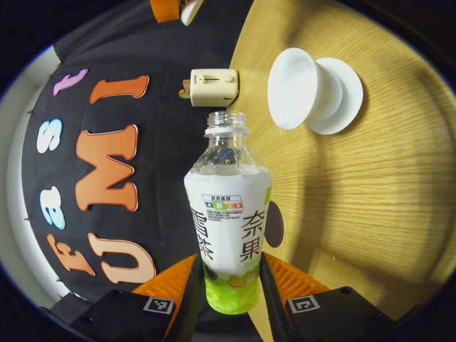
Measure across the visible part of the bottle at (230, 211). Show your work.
Actual span ≈ 4.6 cm
Edges: (193, 219), (268, 205)
Span in the image = √((268 − 193)² + (219 − 205)²) = 76 px
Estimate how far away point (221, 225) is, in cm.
9.1
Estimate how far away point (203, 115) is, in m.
0.581
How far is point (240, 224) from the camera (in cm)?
9.1
